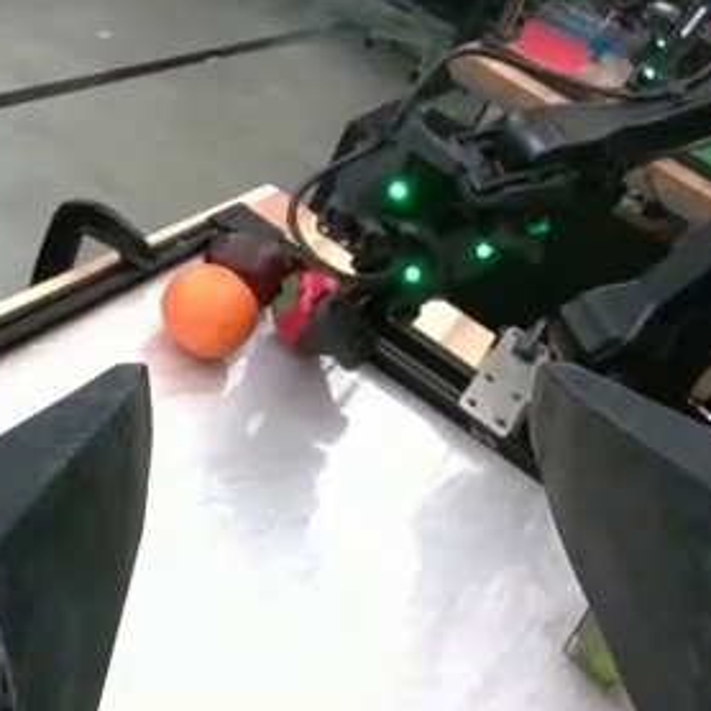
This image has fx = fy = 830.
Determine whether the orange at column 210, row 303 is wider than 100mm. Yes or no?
No
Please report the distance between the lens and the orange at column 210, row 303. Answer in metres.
Estimated at 0.644m.
